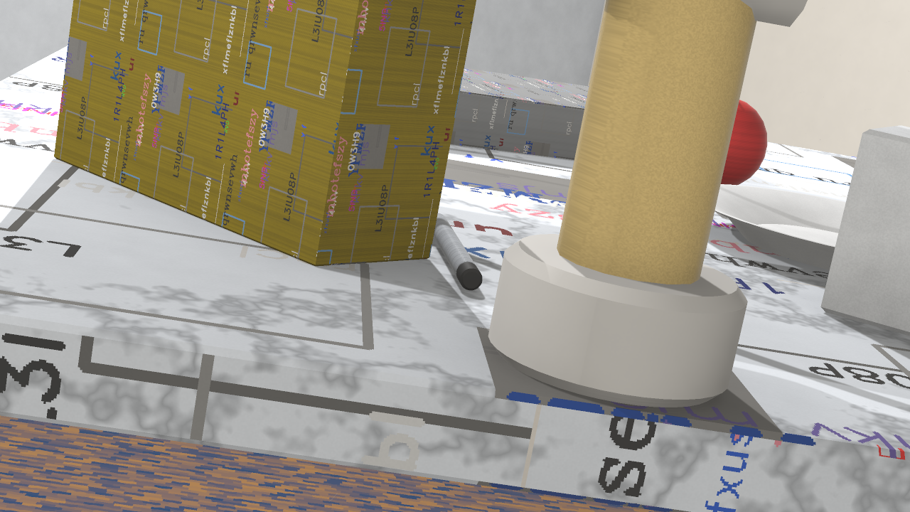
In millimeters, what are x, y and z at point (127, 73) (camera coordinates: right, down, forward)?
(-133, -74, 617)

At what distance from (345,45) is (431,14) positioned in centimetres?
4.0

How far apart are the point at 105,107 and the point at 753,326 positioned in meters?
0.28

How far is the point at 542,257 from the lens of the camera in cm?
46.5

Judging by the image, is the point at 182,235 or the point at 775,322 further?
the point at 775,322

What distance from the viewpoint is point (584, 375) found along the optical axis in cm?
44.9

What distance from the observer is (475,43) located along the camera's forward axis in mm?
4301

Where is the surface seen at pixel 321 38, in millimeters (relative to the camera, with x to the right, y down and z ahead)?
(-47, -77, 542)

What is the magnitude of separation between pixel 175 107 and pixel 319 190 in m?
0.09

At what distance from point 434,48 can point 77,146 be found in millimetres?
174

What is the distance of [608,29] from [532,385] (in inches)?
4.29

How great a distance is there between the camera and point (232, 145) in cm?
57.6

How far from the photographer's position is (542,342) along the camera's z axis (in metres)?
0.45

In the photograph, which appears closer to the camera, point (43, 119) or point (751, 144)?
point (43, 119)

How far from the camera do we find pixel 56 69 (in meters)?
0.92

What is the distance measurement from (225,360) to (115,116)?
221mm

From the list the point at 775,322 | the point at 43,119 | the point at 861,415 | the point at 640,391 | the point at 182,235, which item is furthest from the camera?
the point at 43,119

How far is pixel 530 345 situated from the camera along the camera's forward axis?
18.01 inches

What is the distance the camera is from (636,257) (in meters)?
0.46

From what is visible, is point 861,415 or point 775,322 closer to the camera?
point 861,415

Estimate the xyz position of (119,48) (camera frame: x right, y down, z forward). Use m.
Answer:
(-0.137, -0.085, 0.620)

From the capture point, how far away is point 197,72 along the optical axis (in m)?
0.59

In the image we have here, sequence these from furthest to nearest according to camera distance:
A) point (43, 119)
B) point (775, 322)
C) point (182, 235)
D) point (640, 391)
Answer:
point (43, 119)
point (775, 322)
point (182, 235)
point (640, 391)
